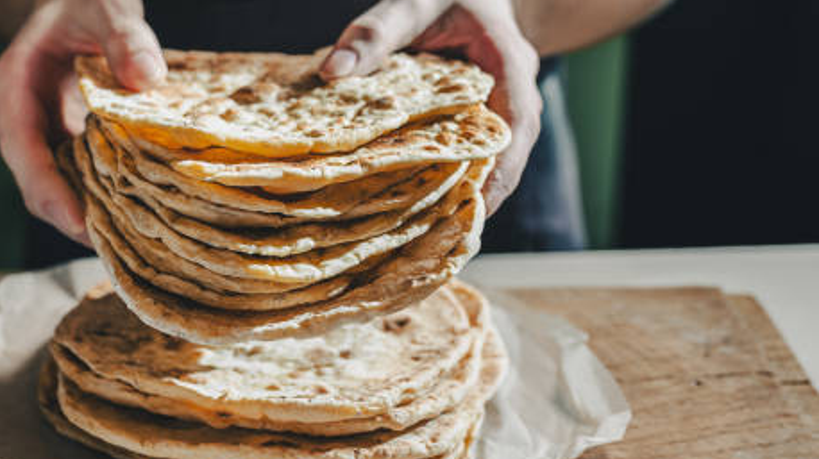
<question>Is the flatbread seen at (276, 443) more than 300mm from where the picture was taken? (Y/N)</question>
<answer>Y.</answer>
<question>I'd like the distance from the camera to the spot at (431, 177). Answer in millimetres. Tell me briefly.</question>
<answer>About 734mm from the camera.</answer>
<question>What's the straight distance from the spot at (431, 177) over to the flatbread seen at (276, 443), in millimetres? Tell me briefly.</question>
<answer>Roughly 152mm.</answer>
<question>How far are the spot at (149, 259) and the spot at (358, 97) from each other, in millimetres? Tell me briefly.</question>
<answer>approx 129mm</answer>
